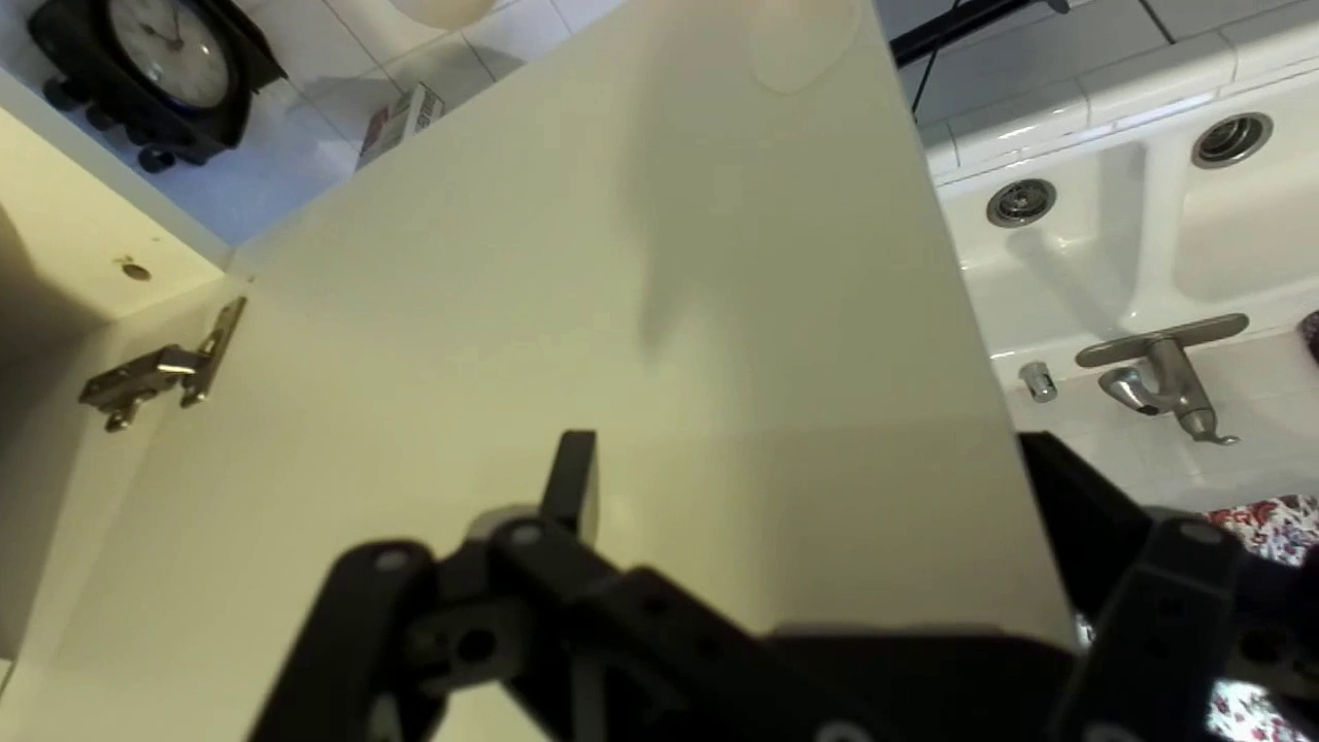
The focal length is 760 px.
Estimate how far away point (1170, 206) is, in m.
1.155
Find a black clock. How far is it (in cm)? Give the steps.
Position in the image: (167, 63)
Opposite edges: (44, 86), (263, 86)
Size in pixels = 263 - 44 = 219 px
Real size ~ 22.5 cm
Distance from the camera = focal length * real size / size in pixels = 760 * 22.5 / 219 = 78.1 cm
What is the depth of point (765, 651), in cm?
8.3
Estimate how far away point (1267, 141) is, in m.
1.172
